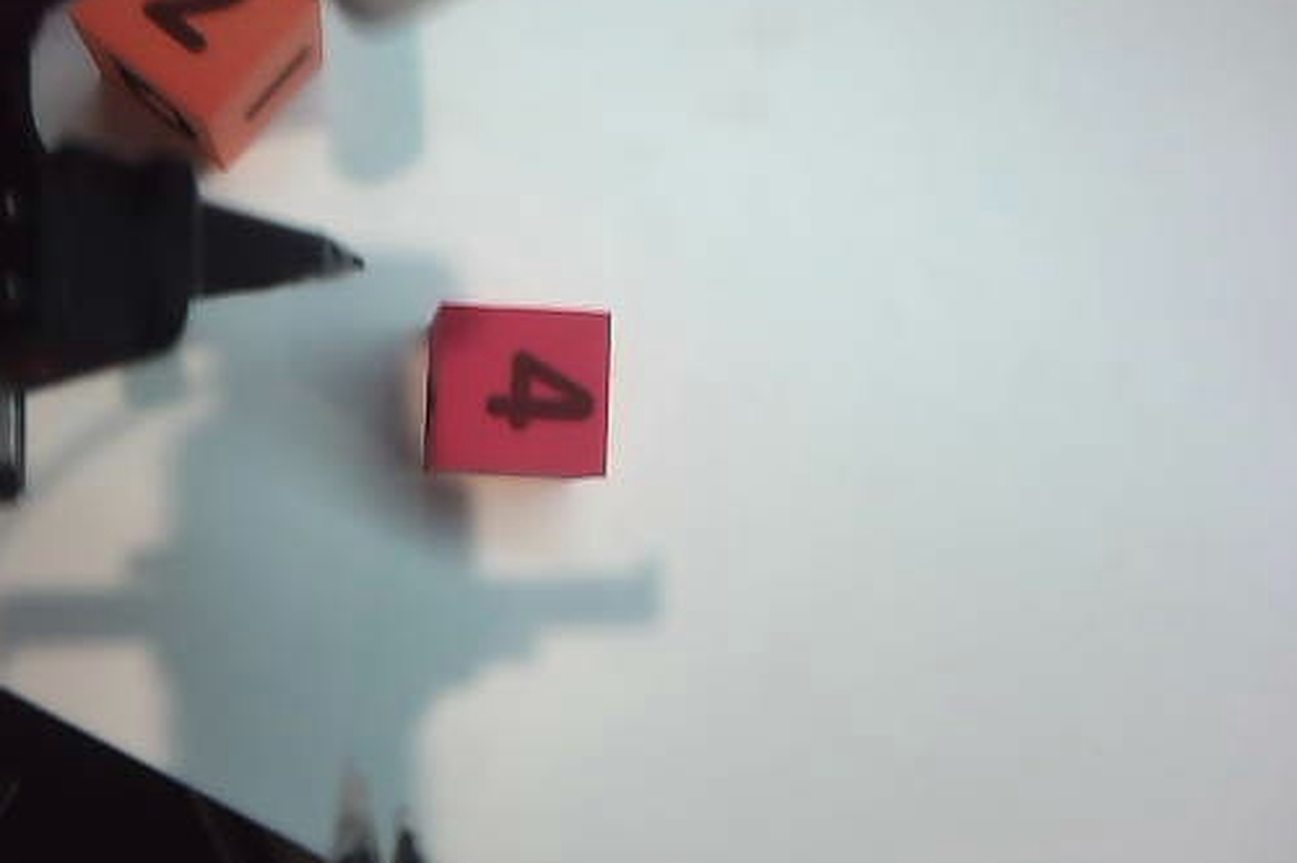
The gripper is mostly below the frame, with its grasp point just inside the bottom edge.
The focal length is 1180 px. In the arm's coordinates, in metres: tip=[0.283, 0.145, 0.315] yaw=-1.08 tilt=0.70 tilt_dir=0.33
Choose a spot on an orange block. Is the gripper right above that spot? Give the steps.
Orange block: at (214, 50)
Spot straight below the gripper: (355, 631)
Offset right in the image ≈ -0.046 m
Offset up in the image ≈ 0.166 m
Image right, in the arm's axes = (cos(yaw), sin(yaw)) = (cos(-1.08), sin(-1.08)) = (0.471, -0.882)
Image up, in the arm's axes = (-sin(yaw), cos(yaw)) = (0.882, 0.471)
Move = offset right × image right + offset up × image up = -0.046 × (0.471, -0.882) + 0.166 × (0.882, 0.471) = (0.125, 0.119) m
Goal = tip + move = (0.283, 0.145) + (0.125, 0.119) = (0.408, 0.264) m
Length of the move = √(0.125² + 0.119²) = 0.173 m
Lined up (within 0.02 m)? 0.173 ≥ 0.02, so no
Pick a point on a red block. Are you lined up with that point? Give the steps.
Red block: at (521, 375)
Spot straight below the gripper: (355, 631)
Offset right in the image ≈ 0.045 m
Offset up in the image ≈ 0.077 m
Image right, in the arm's axes = (cos(yaw), sin(yaw)) = (cos(-1.08), sin(-1.08)) = (0.471, -0.882)
Image up, in the arm's axes = (-sin(yaw), cos(yaw)) = (0.882, 0.471)
Move = offset right × image right + offset up × image up = 0.045 × (0.471, -0.882) + 0.077 × (0.882, 0.471) = (0.089, -0.003) m
Goal = tip + move = (0.283, 0.145) + (0.089, -0.003) = (0.372, 0.142) m
Length of the move = √(0.089² + (-0.003)²) = 0.089 m
Lined up (within 0.02 m)? 0.089 ≥ 0.02, so no
